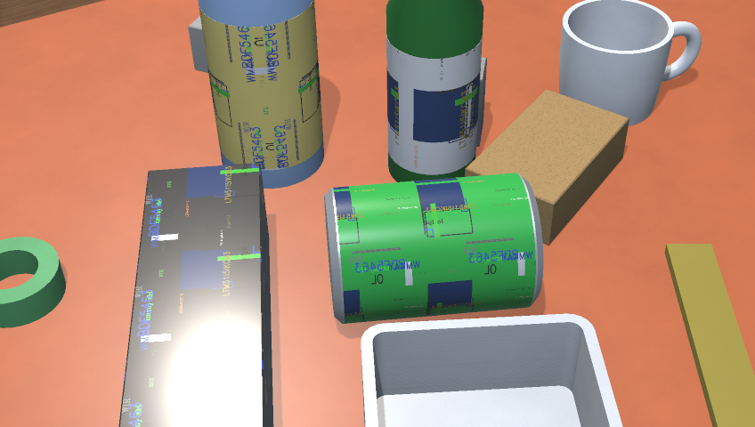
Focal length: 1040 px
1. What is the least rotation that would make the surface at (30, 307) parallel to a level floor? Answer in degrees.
90
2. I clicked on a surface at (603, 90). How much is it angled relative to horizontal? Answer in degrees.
86
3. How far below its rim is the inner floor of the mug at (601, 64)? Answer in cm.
6
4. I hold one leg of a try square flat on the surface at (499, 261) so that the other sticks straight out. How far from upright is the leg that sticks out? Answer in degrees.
62
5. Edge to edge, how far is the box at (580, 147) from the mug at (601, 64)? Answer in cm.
2
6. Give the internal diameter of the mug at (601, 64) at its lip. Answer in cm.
7
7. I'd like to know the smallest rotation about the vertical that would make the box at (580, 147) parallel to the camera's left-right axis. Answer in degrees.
55
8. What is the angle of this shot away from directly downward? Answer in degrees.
49
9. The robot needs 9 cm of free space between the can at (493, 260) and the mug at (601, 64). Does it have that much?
yes
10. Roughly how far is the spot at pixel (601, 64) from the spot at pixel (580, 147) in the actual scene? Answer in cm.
7
